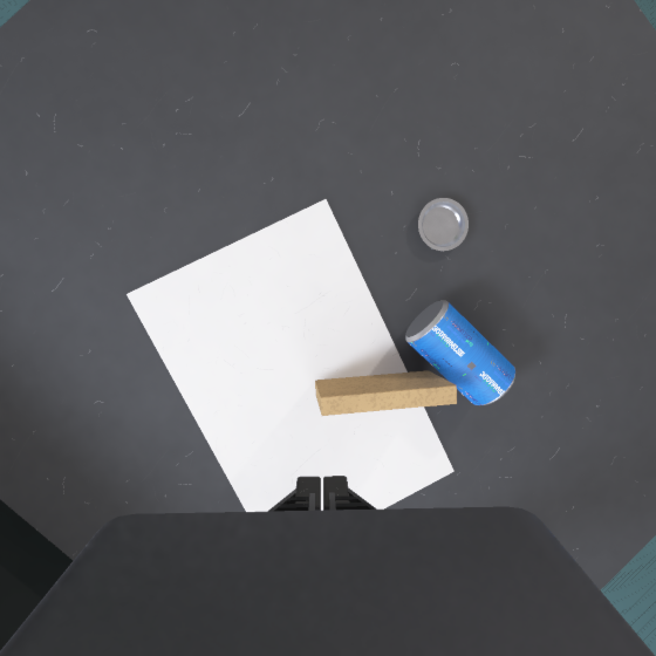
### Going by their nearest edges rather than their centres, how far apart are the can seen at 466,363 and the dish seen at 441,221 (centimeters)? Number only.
6.3

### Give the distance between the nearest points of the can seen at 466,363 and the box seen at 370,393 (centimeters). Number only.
0.5

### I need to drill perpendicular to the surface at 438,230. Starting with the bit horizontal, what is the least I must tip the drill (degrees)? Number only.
90

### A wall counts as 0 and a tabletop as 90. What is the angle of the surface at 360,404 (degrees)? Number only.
90

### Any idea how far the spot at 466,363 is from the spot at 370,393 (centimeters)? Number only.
11.8

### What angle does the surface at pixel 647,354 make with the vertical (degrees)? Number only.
90

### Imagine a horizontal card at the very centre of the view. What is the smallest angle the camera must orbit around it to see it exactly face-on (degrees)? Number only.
7

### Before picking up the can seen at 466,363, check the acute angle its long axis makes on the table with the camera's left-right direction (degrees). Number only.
43

